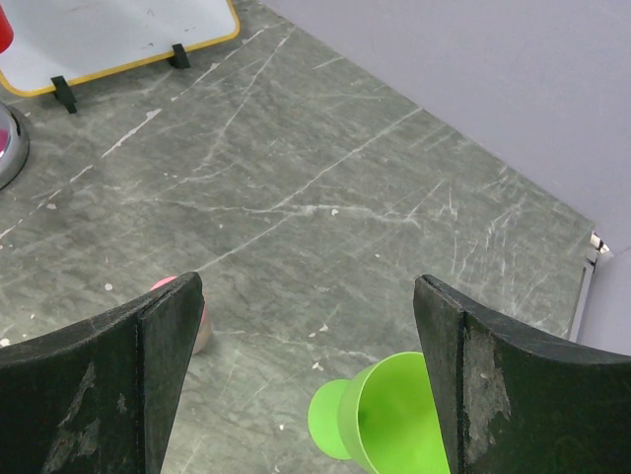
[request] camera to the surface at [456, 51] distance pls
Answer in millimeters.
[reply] 520
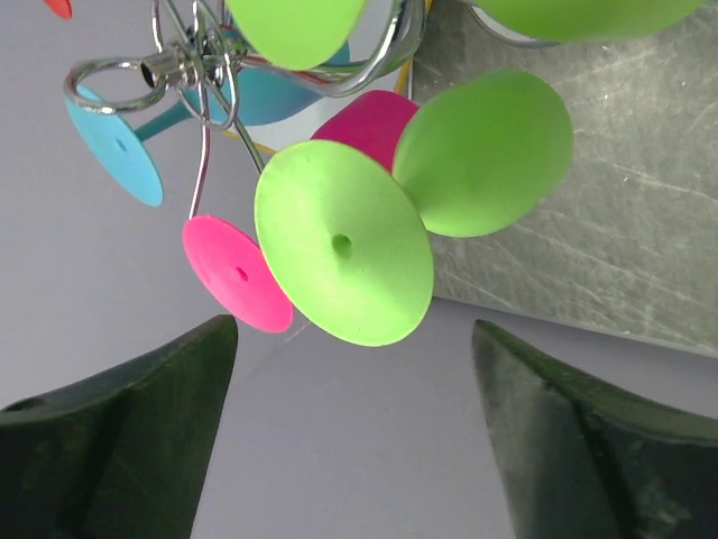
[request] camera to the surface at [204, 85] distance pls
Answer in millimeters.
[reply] 179
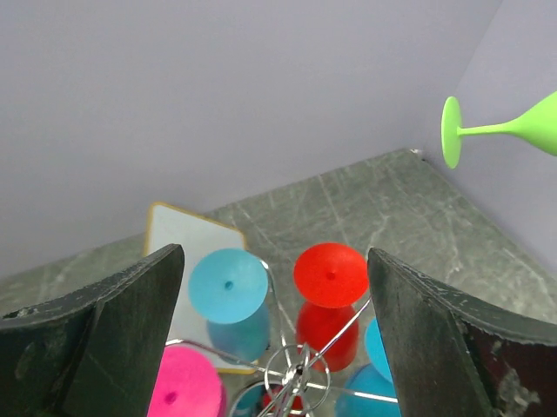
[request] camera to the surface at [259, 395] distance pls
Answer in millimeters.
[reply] 546
